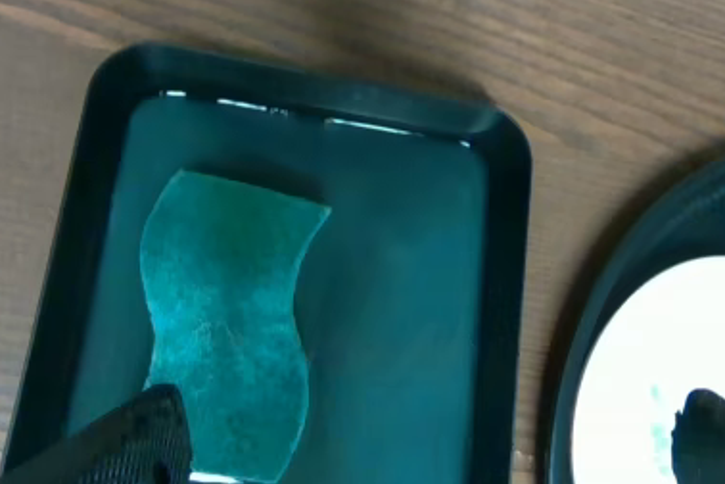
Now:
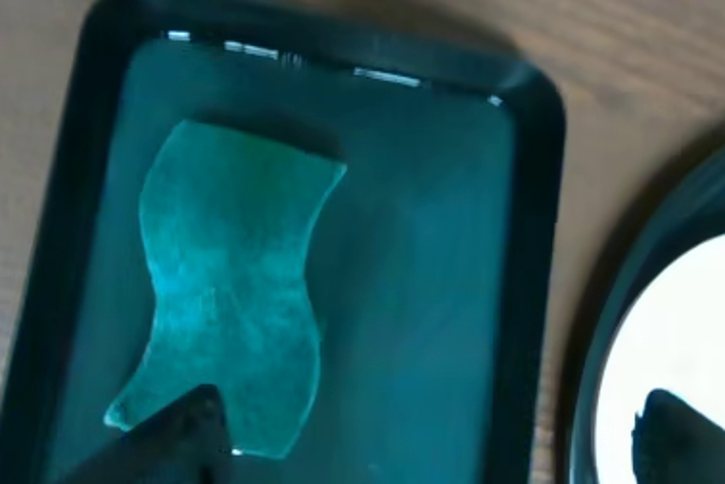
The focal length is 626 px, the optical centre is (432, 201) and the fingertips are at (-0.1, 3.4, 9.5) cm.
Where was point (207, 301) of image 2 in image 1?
[202, 335]
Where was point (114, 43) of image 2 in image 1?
[116, 102]
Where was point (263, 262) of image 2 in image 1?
[254, 298]
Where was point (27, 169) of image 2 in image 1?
[36, 220]
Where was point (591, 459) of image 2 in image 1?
[570, 482]
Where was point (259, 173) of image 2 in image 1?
[250, 217]
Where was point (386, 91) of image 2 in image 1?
[367, 139]
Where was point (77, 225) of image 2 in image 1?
[82, 270]
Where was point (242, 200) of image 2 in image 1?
[234, 242]
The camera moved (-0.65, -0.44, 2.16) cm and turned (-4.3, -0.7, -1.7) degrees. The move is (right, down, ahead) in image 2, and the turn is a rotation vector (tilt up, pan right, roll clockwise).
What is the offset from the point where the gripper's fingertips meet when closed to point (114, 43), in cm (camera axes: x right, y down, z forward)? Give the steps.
In image 1: (116, 102)
Lens distortion: small
Without the rotation = (116, 102) rotated by (4.3, 0.7, 1.7) degrees = (125, 45)
Parallax in x = 125 − 114 = 11 px
Pixels from centre = 125 − 432 = -307 px
Depth = (focal length × move right − pixels from centre × move ahead) / parallax = (626 × (-0.65) − (-307) × 2.16) / 11 = (-406.9 − (-663.12)) / 11 = 256.22 / 11 = 23.3 cm
Right of the camera ≈ -12.0 cm
Down from the camera ≈ -5.9 cm
From the fingertips = (right, down, depth) − fingertips = (-12.0, -5.9, 23.3) − (-0.1, 3.4, 9.5) = (-11.9, -9.3, 13.8) cm
If I closed now, would that point be between the fingertips? no
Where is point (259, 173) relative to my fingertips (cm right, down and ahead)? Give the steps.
In image 1: (250, 217)
Lens distortion: small
Without the rotation = (250, 217) rotated by (4.3, 0.7, 1.7) degrees = (258, 165)
Parallax in y = 165 − 173 = -8 px, too small to triangulate
Depth by eye ≈ 23.5 cm
Right of the camera = (x − centre x) × depth / focal length = (259 − 432) × 23.5 / 626 = -6.5 cm
Down from the camera = (y − centre y) × depth / focal length = (173 − 201) × 23.5 / 626 = -1.1 cm
From the fingertips = (right, down, depth) − fingertips = (-6.5, -1.1, 23.5) − (-0.1, 3.4, 9.5) = (-6.4, -4.5, 14.0) cm
If I closed now, would that point be between the fingertips? no
